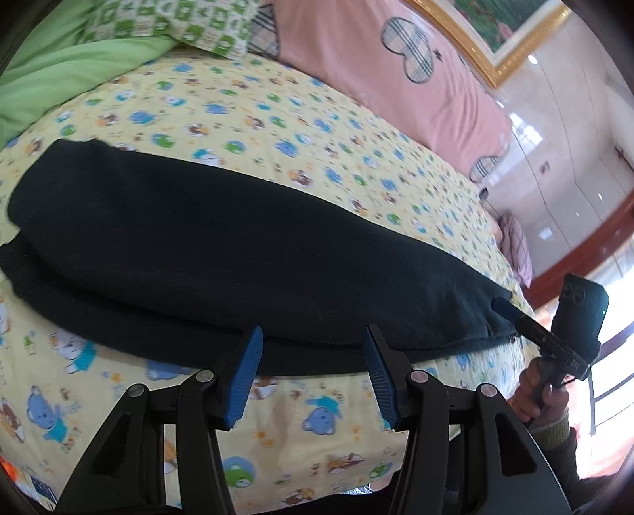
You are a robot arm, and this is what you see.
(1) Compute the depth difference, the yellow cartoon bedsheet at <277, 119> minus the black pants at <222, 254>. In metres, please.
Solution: 0.178m
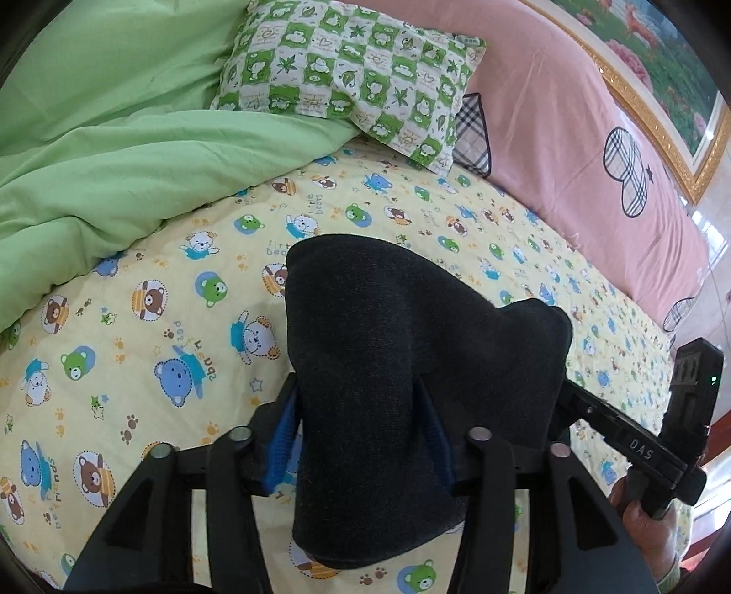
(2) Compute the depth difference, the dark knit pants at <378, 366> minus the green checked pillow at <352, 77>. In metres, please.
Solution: -0.152m
